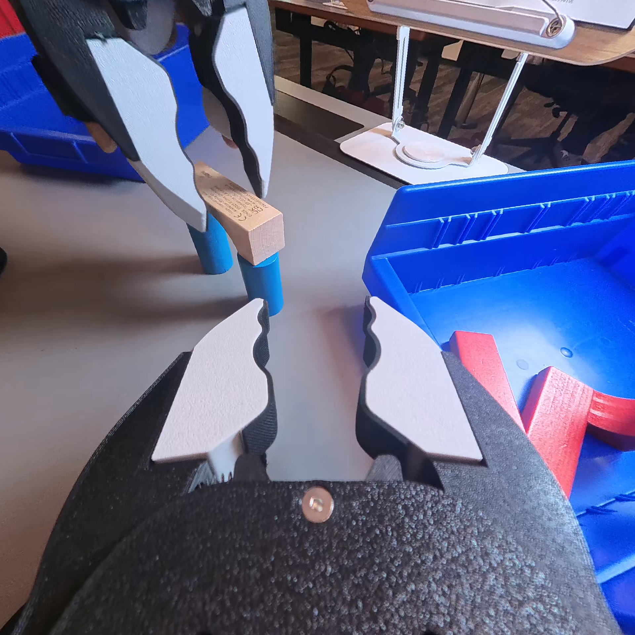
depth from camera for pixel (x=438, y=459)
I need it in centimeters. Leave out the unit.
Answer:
6.1
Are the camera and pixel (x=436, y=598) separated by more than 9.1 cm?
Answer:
no
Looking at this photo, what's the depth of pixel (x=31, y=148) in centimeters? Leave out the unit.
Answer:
31.4
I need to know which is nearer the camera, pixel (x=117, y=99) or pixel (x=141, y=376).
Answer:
pixel (x=117, y=99)
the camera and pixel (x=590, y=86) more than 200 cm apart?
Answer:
no
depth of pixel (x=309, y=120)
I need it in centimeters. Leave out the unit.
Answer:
48.3
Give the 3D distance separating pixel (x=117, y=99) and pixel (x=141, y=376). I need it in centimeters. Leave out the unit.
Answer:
16.9
